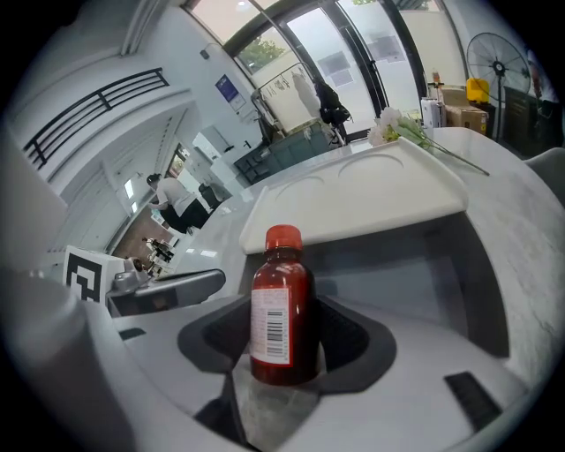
Query: Which is closest to the camera between point [229, 154] and point [353, 139]?
Result: point [353, 139]
Query: point [237, 150] further from lens than point [359, 122]
Write 1 for yes and 0 for no.
Result: 1
Query: Guess how far point [387, 195] is from the lens. Use m.
Result: 0.10
Query: the depth at point [246, 140], in m?
Result: 2.24
Query: From point [246, 140], how far is point [387, 195], in m?
Result: 2.84
Query: Judging from the image, how far is point [359, 122] from point [339, 142], in m?
Result: 0.65
